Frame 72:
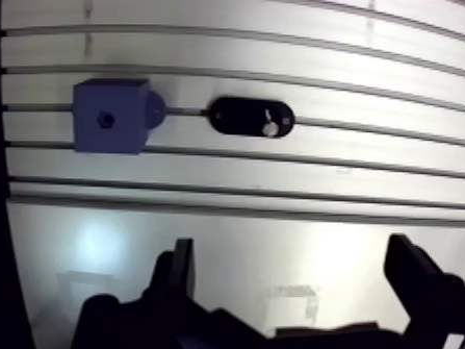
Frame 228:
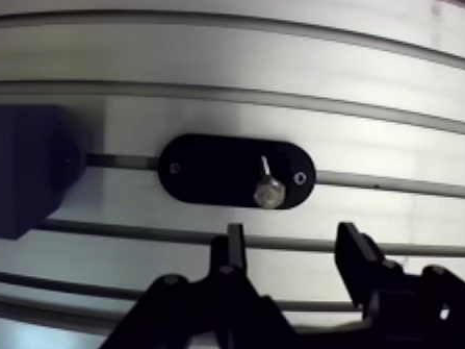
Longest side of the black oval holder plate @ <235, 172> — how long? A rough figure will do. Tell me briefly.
Roughly 0.11 meters.
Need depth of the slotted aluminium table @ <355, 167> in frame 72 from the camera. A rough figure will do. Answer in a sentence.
Its depth is about 0.52 meters.
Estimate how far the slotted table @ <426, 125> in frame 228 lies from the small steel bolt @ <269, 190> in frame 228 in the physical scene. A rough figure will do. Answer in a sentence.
It's about 0.15 meters.
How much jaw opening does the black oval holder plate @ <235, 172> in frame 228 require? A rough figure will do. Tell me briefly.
Looks like 0.05 meters.
